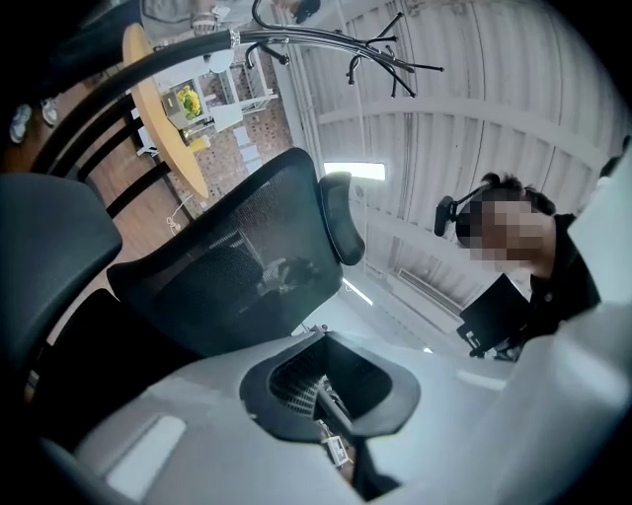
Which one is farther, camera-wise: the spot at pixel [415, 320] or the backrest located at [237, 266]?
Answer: The spot at pixel [415, 320] is deeper.
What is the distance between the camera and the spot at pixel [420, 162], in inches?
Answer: Estimated at 54 in.
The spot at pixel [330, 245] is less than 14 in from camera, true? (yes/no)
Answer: no
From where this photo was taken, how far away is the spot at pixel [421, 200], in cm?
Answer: Depth: 164 cm.
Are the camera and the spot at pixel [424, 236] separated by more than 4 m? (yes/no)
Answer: no
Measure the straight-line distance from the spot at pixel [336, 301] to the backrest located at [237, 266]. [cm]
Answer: The distance is about 408 cm.
